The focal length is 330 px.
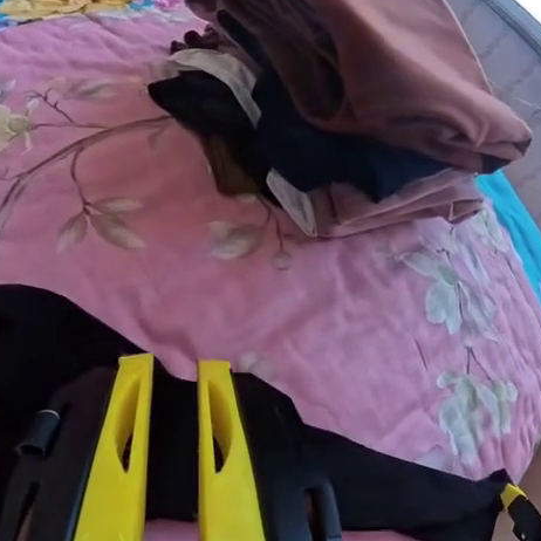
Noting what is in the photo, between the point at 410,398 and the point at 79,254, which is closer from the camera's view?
the point at 79,254

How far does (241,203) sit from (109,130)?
134mm

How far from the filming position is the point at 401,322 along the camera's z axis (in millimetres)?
307

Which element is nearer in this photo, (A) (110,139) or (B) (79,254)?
(B) (79,254)

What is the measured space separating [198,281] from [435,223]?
327 mm

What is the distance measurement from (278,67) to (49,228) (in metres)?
0.21

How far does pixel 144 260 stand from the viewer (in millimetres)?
227

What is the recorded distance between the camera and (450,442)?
0.924 feet

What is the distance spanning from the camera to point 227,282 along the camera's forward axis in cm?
24.7

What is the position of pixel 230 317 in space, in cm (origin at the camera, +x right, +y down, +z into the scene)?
(-2.8, 3.3, 23.4)

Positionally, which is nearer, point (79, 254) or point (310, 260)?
point (79, 254)

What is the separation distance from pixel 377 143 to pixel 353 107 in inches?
2.30

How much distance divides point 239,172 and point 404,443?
274 millimetres

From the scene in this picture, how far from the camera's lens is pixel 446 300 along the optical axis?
1.172 feet

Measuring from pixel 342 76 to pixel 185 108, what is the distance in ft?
0.52

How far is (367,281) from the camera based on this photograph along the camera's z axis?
30.9 centimetres

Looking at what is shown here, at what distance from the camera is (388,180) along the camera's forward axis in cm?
26.8

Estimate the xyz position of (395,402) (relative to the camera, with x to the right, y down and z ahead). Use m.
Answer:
(0.113, 0.105, 0.267)

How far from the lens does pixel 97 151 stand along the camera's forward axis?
249mm

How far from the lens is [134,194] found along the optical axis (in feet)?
0.81

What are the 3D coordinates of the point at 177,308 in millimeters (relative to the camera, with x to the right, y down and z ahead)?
(-63, 25, 220)
